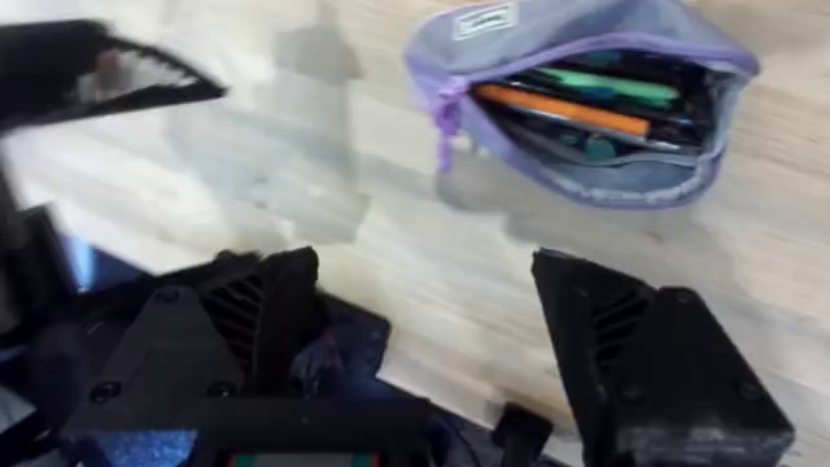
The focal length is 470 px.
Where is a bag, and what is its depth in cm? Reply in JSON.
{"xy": [480, 44], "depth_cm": 28.9}
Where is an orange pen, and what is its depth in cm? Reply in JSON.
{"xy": [577, 112], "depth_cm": 30.7}
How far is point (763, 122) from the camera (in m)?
0.313
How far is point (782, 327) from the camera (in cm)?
34.9
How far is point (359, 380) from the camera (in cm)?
49.1
